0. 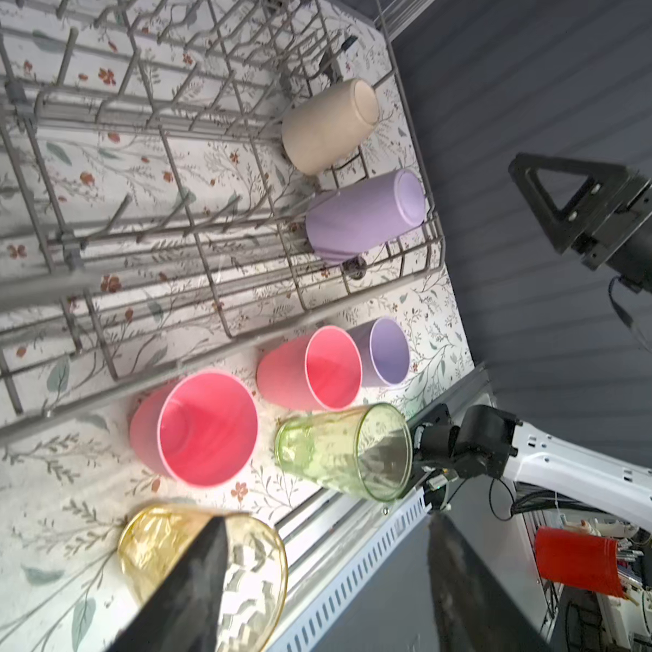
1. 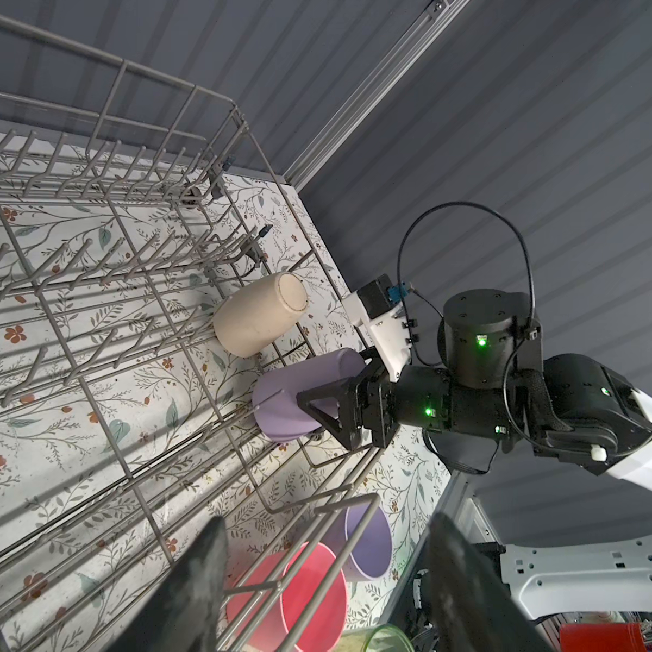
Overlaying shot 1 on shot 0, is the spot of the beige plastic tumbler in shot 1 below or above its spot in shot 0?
below
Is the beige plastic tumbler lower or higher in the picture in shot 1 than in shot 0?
lower
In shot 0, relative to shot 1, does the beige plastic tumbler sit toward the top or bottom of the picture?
top
